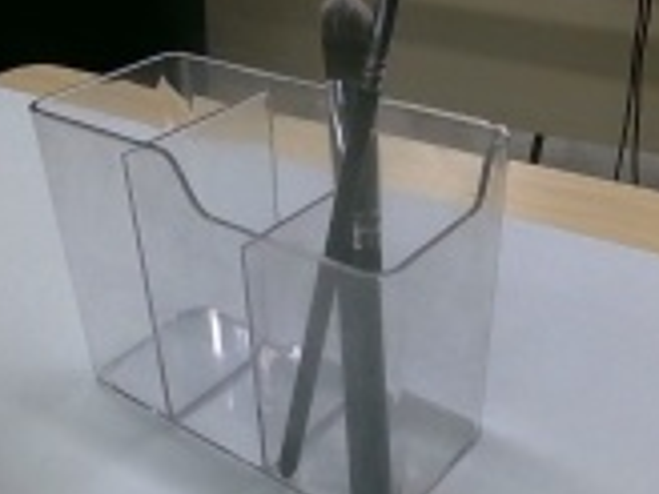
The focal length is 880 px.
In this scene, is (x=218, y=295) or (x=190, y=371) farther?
(x=190, y=371)

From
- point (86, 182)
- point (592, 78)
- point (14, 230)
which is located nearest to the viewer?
point (86, 182)

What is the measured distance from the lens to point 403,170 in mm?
248

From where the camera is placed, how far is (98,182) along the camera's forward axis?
24.7 centimetres

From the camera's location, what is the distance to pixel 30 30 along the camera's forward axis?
3.643 feet

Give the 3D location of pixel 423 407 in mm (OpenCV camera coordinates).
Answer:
(25, 43, 232)

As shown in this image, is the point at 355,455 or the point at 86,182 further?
the point at 86,182

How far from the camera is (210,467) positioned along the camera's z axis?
0.263 metres

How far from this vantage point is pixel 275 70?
1758 millimetres

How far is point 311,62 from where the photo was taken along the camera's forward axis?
1.708 meters

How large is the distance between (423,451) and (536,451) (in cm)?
4.4

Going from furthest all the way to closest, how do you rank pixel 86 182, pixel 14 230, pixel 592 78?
pixel 592 78
pixel 14 230
pixel 86 182

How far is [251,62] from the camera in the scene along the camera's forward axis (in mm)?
1774

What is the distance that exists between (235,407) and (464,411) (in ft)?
0.221

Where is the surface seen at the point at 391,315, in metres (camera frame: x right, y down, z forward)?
(0.014, 0.016, 0.203)

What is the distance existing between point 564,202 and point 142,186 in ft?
0.914

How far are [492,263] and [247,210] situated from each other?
86 millimetres

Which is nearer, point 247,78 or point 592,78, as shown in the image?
point 247,78

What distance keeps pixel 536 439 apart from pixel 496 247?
2.81 inches

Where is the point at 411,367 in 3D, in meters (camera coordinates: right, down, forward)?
(0.021, 0.031, 0.219)

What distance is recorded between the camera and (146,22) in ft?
4.254

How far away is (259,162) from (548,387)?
121 millimetres

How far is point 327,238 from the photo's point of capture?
0.236 m
